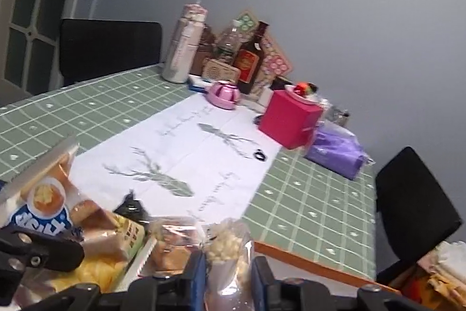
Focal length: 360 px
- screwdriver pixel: No screwdriver in view.
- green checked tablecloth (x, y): x=84, y=109
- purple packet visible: Yes.
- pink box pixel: x=288, y=119
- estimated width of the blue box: No blue box in view.
